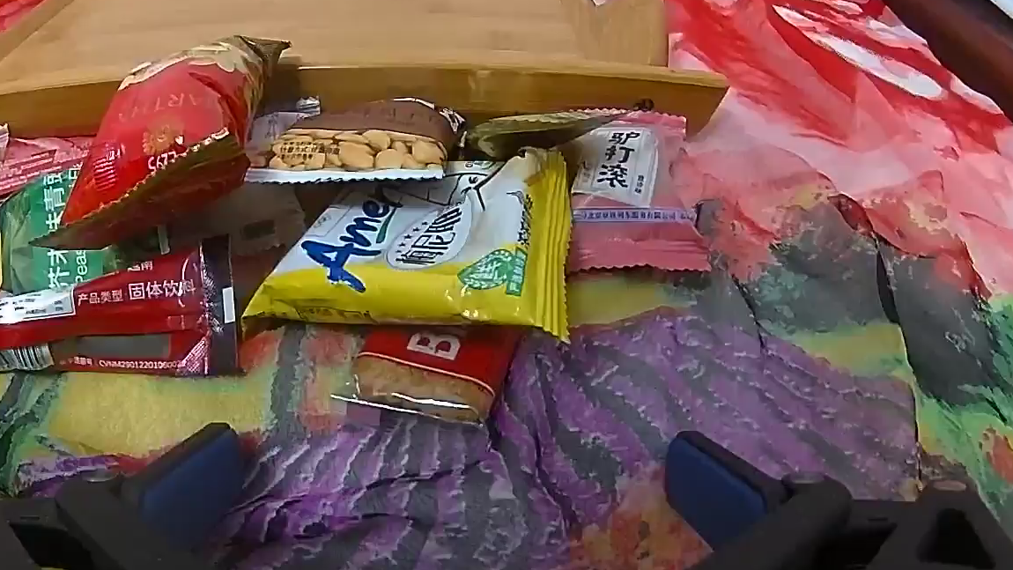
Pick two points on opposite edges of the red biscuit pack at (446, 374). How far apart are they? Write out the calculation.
Real size ≈ 3.6 cm
Opposite edges: (354, 373), (505, 375)
Size in the image = √((505 − 354)² + (375 − 373)²) = 151 px
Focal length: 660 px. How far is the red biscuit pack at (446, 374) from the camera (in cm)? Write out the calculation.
Depth = focal length × real size / size in the image = 660 × 3.6 / 151 = 15.7 cm
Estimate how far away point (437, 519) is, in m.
0.132
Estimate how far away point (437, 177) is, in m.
0.167
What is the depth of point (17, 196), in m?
0.171
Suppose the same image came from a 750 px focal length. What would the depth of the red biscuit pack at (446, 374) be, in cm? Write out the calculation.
Depth = focal length × real size / size in the image = 750 × 3.6 / 151 = 17.9 cm
